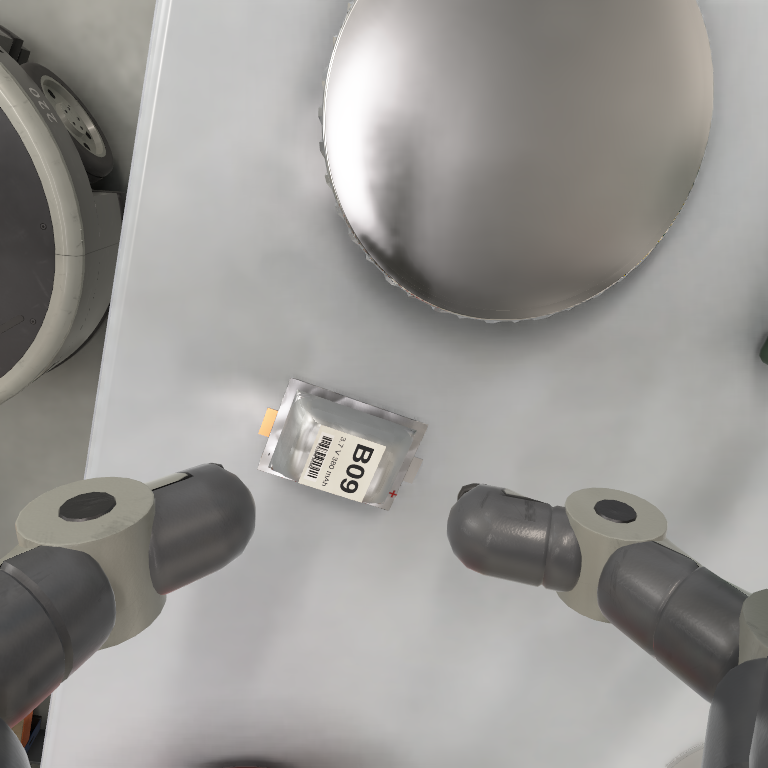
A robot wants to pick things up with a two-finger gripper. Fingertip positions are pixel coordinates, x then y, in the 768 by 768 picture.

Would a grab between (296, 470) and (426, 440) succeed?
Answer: No

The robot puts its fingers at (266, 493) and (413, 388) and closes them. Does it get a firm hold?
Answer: No

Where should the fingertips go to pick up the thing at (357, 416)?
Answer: [[317, 505], [369, 380]]

